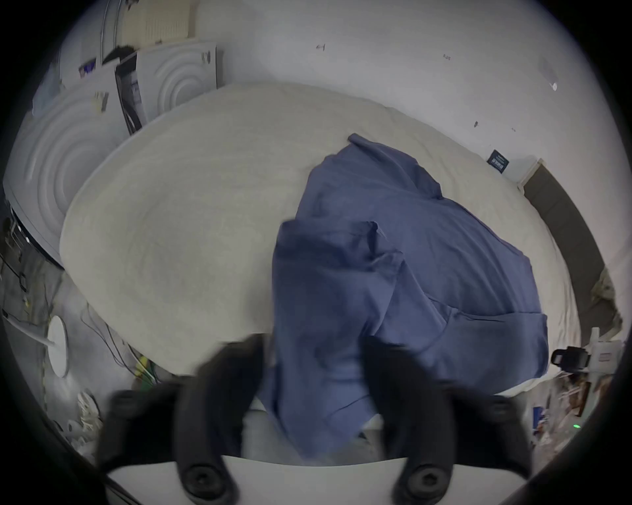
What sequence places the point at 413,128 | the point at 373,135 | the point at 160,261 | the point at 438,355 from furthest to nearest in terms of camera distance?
the point at 413,128 > the point at 373,135 > the point at 160,261 > the point at 438,355

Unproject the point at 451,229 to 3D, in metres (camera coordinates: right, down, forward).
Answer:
(0.237, -0.042, 0.272)

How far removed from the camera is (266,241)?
0.705 feet

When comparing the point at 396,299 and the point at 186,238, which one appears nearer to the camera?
the point at 396,299

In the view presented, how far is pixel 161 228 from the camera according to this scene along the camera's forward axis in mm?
201

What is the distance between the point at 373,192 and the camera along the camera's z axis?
267mm

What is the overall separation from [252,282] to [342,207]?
13.9 centimetres

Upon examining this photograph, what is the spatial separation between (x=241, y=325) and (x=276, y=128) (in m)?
0.407

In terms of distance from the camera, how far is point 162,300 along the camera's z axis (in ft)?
0.524

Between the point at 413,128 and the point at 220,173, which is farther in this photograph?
the point at 413,128

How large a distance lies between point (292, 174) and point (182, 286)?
0.224 meters

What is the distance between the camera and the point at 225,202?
9.28 inches

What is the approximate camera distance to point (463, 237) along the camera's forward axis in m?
0.267

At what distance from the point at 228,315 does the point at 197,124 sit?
19.80 inches

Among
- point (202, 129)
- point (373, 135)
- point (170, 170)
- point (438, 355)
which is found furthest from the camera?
point (373, 135)

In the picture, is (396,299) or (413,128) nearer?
(396,299)

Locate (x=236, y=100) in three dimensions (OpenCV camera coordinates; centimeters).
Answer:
(-27.8, -53.6, 47.3)

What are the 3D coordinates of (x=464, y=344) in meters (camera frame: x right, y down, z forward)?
(0.176, 0.109, 0.159)

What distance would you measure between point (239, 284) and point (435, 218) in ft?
1.037

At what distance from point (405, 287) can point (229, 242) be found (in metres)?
0.204

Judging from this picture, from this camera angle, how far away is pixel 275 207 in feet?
0.794

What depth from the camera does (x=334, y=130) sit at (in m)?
0.396

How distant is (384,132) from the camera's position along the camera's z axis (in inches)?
18.24
